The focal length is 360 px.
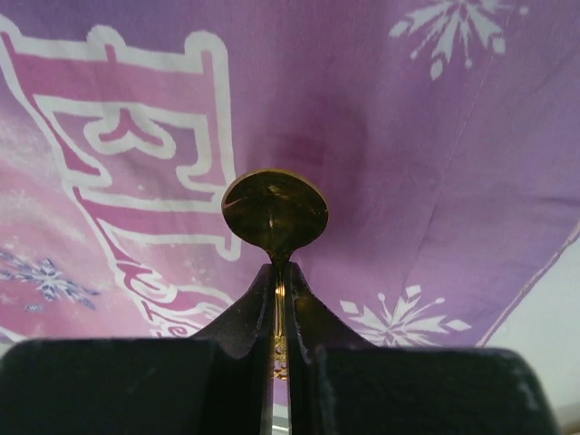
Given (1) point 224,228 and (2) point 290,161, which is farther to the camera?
(1) point 224,228

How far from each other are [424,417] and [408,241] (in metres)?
0.119

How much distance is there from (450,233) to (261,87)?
89 mm

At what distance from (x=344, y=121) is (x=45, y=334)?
0.310m

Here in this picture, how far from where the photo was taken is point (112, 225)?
17.0 centimetres

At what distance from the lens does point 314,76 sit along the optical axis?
10.5 centimetres

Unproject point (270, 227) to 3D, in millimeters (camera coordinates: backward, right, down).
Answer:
(-129, -7, 3)

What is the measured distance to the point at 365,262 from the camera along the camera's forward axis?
0.512 ft

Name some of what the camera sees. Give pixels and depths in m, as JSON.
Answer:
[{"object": "gold spoon", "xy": [276, 209], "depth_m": 0.126}]

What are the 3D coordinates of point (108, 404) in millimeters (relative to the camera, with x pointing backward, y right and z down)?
(-30, -16, 16)

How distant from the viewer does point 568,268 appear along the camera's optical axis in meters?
0.141

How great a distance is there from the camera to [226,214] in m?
0.130

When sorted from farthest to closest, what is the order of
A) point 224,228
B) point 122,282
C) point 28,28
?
point 122,282 > point 224,228 > point 28,28

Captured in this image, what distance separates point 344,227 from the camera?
144 mm

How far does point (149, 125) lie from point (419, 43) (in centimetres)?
9.2

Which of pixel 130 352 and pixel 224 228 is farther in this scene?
pixel 224 228

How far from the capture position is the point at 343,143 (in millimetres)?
118

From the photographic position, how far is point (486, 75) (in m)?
0.096
